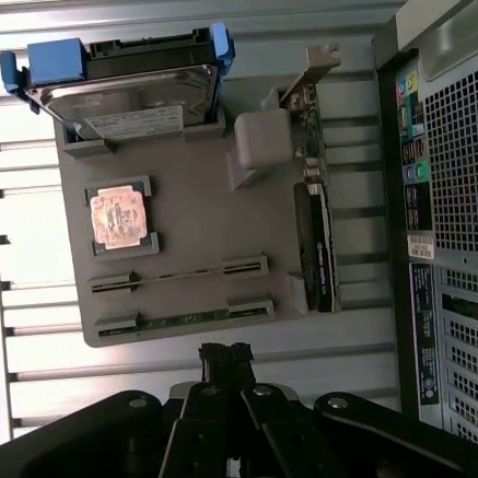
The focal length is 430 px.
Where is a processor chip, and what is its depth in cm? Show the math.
Pixel: (119, 226)
Edges: (114, 187), (123, 247)
Apparent size = √((123 - 114)² + (247 - 187)²) = 61 px
Actual size ≈ 5.0 cm
Distance = focal length · actual size / apparent size = 430 · 5.0 / 61 = 35.2 cm
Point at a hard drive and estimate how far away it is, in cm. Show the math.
Pixel: (115, 90)
Edges: (20, 98), (224, 76)
Apparent size = √((224 - 20)² + (98 - 76)²) = 205 px
Actual size ≈ 11.1 cm
Distance = focal length · actual size / apparent size = 430 · 11.1 / 205 = 23.3 cm
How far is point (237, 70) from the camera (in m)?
0.37
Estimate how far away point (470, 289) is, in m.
0.31
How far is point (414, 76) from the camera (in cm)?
32.7
